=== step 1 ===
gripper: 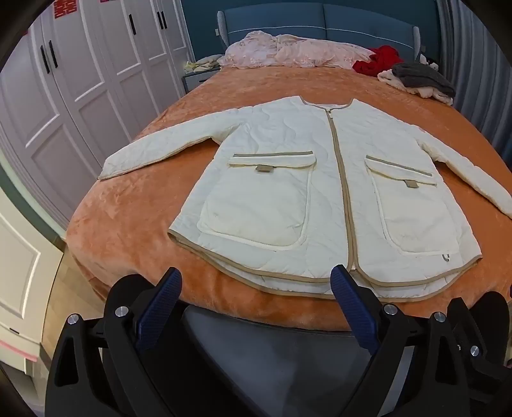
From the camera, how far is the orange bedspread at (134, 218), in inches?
about 12.8 inches
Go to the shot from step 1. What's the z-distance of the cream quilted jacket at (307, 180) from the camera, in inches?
about 12.2 inches
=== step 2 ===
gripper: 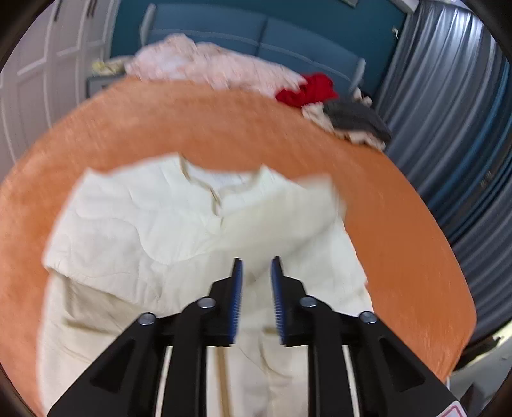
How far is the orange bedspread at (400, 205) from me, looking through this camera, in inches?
about 24.6 inches
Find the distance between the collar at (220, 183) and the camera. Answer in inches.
about 14.9 inches
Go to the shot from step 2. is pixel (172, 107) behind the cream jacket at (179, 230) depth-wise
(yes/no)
yes
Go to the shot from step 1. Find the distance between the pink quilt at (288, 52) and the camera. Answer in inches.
about 40.7 inches
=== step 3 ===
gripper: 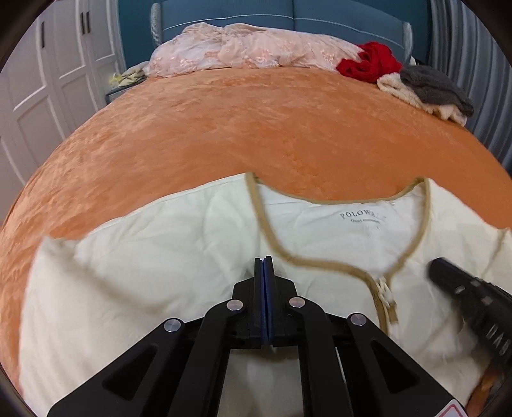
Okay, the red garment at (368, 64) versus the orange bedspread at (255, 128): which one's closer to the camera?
the orange bedspread
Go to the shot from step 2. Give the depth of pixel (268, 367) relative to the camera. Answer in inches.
about 7.1 inches
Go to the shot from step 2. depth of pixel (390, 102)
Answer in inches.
about 54.9 inches
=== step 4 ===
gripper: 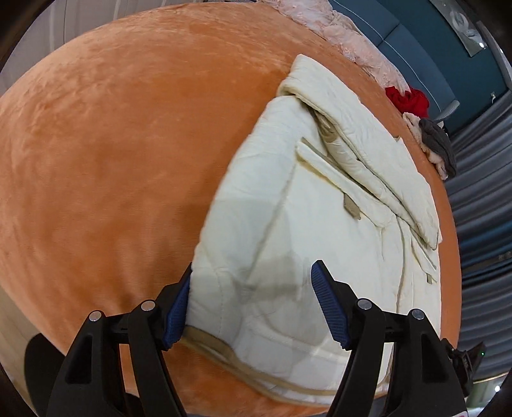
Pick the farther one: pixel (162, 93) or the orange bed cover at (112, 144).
pixel (162, 93)
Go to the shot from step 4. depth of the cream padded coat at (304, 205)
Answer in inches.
about 6.2 inches
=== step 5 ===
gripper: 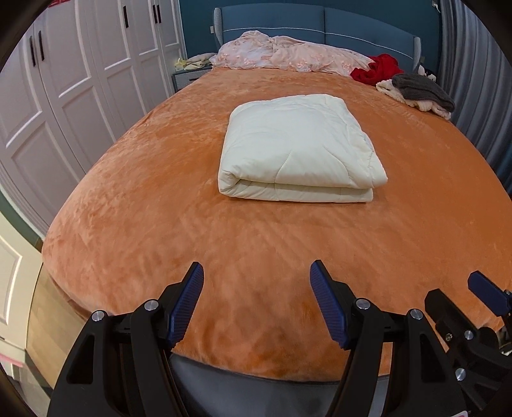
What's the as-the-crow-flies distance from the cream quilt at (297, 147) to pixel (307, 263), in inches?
about 6.1 inches
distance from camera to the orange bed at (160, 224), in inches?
about 11.4 inches
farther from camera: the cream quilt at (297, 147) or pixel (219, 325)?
the cream quilt at (297, 147)
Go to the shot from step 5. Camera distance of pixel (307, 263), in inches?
about 9.7 inches
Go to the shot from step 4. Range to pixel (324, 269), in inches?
about 4.2 inches
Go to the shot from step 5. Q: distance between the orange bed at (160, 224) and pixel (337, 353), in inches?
about 12.2 inches
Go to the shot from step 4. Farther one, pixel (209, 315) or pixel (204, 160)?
pixel (204, 160)
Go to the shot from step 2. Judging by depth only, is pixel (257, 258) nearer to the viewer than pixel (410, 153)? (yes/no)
yes
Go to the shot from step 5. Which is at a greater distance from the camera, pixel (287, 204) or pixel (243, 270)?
pixel (287, 204)
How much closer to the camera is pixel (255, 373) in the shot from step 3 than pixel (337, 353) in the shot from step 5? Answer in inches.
3.9 inches
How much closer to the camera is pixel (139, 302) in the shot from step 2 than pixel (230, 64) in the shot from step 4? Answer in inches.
1.4 inches
